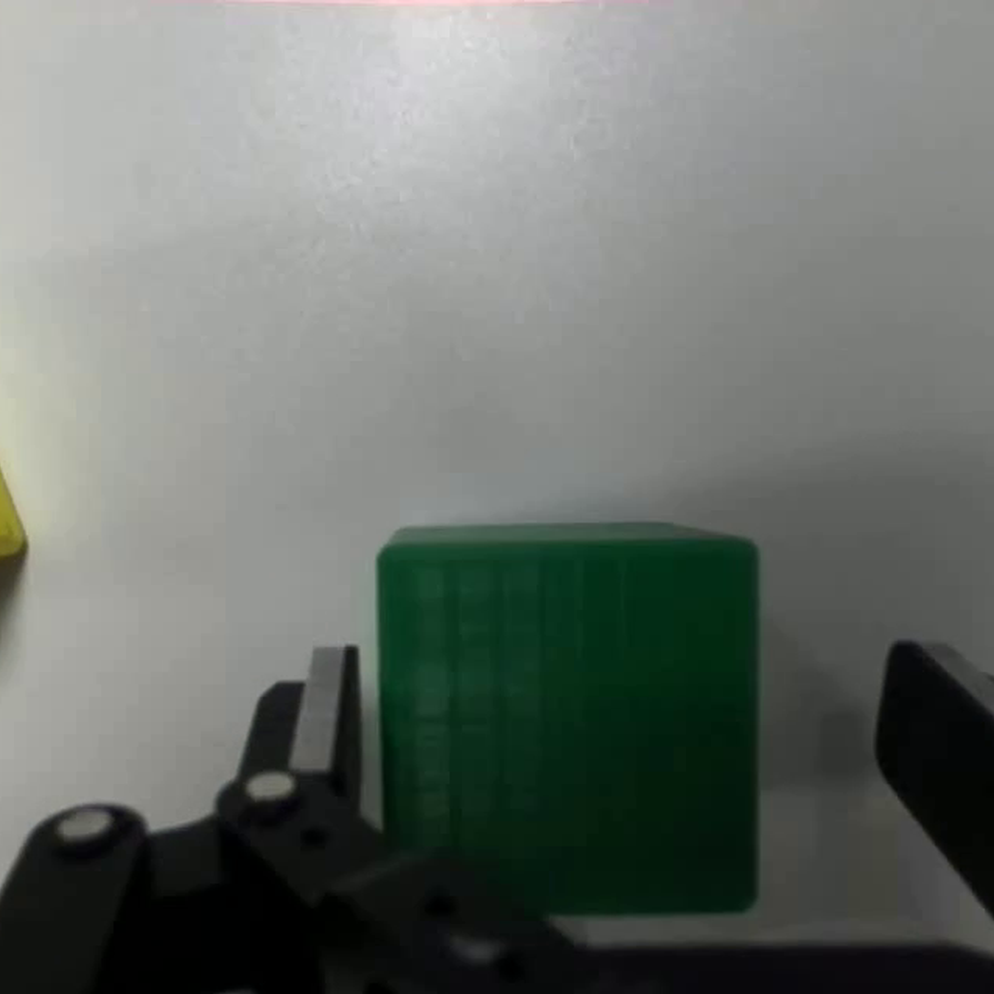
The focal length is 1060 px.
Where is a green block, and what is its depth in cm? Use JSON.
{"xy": [567, 632], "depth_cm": 13.6}
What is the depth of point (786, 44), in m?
0.18
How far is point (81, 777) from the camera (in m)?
0.19
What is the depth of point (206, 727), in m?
0.19
